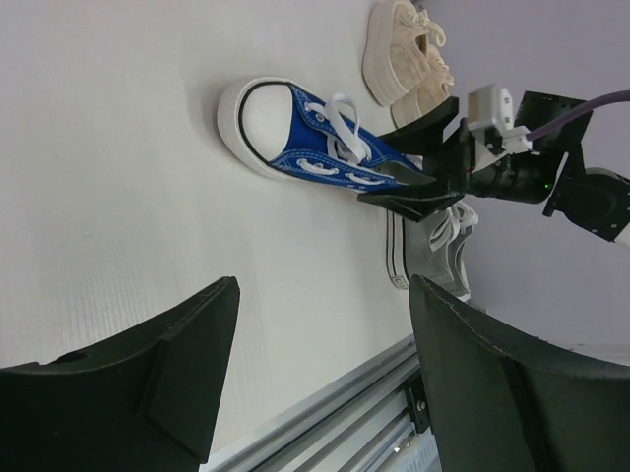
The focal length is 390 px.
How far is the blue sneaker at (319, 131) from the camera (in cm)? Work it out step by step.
True size ~ 7.5 cm
Opposite edges: (311, 181), (324, 102)
Size in the image = sqrt((324 - 311)**2 + (181 - 102)**2) = 80 px
Depth = focal length * true size / size in the image = 390 * 7.5 / 80 = 36.6 cm
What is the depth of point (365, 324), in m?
0.463
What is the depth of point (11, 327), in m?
0.200
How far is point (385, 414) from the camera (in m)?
0.459
